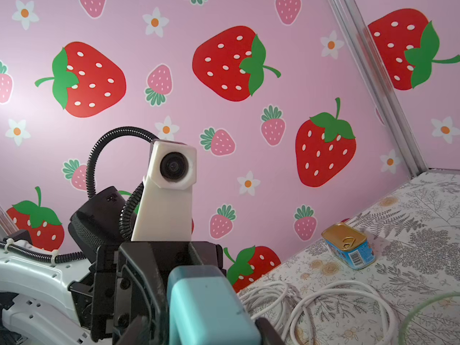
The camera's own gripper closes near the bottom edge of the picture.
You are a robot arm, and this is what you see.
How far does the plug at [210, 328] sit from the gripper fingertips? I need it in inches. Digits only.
0.7
